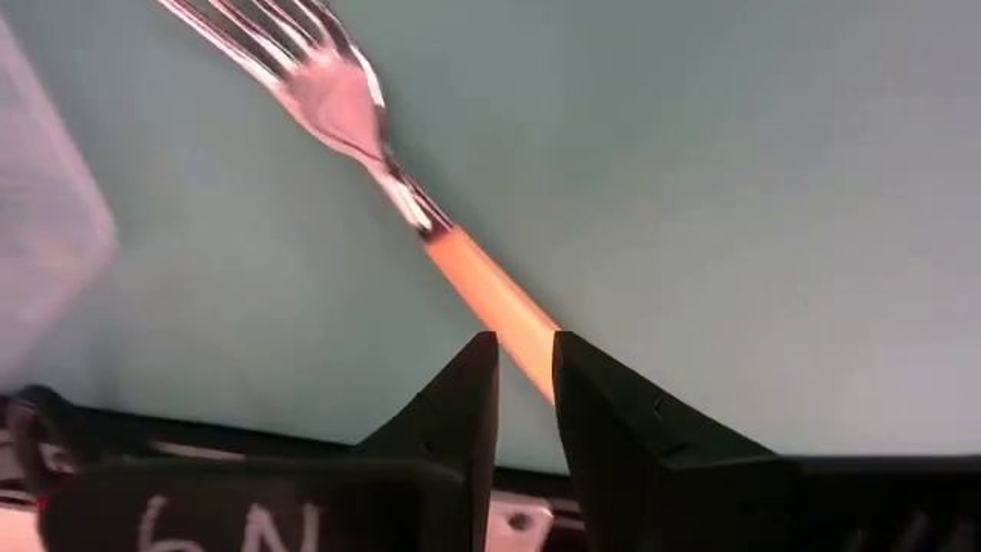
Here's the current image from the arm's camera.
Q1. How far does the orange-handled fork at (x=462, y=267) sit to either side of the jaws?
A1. 18 millimeters to the left

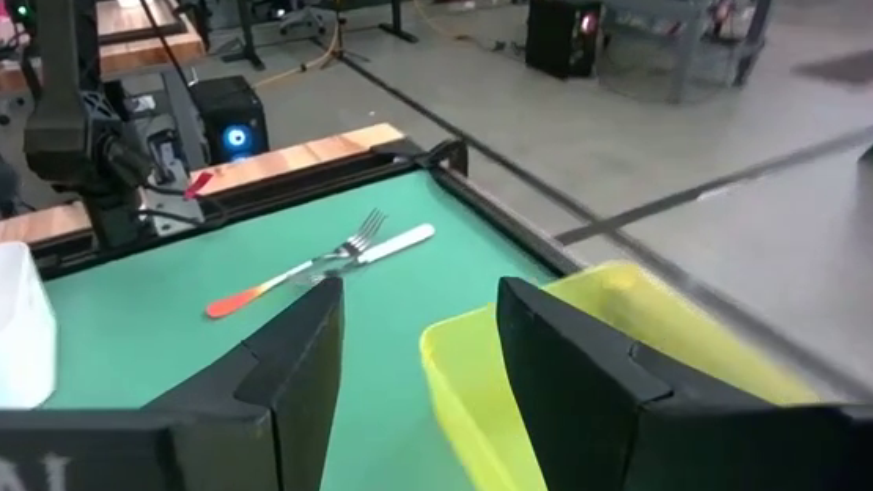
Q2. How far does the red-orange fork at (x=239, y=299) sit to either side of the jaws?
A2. 149 millimeters to the left

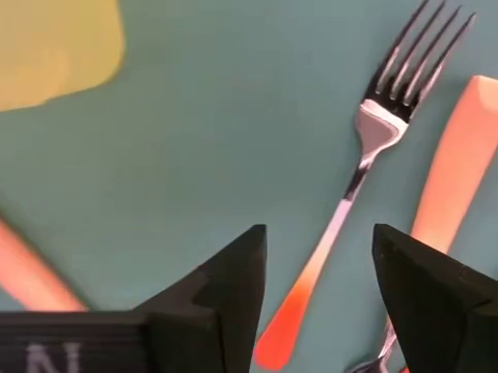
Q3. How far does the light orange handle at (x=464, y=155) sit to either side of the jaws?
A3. 55 millimeters to the right

